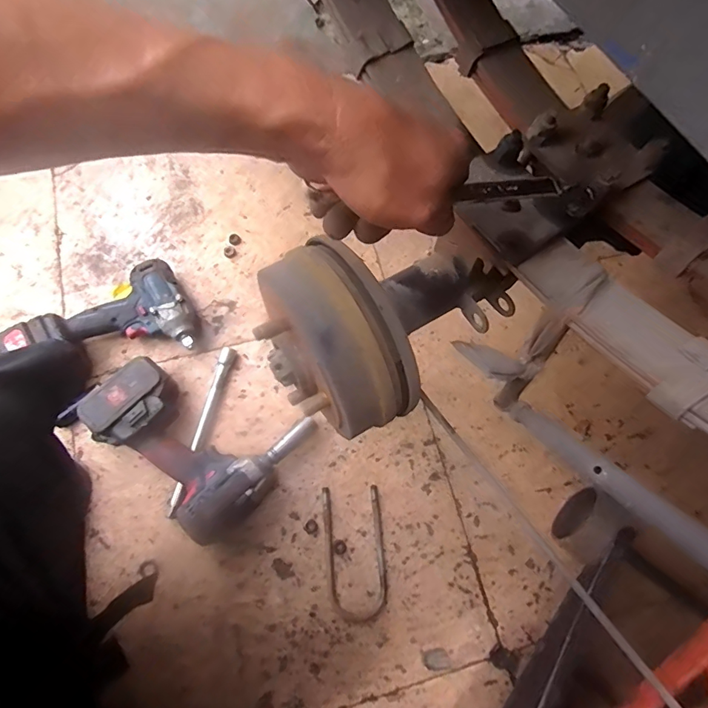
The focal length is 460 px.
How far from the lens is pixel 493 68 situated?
15.62 inches

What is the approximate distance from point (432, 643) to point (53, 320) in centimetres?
65.5

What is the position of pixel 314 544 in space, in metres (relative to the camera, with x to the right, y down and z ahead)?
(-0.052, 0.252, 0.615)

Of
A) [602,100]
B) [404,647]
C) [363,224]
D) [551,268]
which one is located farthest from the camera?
[404,647]

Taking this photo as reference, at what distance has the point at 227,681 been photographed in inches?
21.87

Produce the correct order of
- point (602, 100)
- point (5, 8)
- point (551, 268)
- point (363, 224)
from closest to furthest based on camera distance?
point (5, 8) < point (363, 224) < point (551, 268) < point (602, 100)

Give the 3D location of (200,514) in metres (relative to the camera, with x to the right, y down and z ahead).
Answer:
(-0.188, 0.197, 0.567)

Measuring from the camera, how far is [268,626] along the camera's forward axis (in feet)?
1.904

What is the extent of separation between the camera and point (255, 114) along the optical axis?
189mm

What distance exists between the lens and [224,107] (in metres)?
0.184

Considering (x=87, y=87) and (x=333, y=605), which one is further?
(x=333, y=605)

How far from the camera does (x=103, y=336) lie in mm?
679

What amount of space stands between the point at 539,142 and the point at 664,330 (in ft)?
0.582

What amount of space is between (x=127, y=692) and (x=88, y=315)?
477 millimetres

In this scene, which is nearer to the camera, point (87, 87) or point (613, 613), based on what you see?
point (87, 87)

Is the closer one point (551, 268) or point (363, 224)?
point (363, 224)

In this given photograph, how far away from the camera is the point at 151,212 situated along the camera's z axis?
767mm

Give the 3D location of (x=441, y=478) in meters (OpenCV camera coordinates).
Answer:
(0.123, 0.175, 0.651)

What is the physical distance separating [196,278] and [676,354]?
0.644m

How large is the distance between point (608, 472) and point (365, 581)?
0.343 meters

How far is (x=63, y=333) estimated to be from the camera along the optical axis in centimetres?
64.0

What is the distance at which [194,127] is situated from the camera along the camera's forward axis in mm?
192

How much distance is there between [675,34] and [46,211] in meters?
0.857
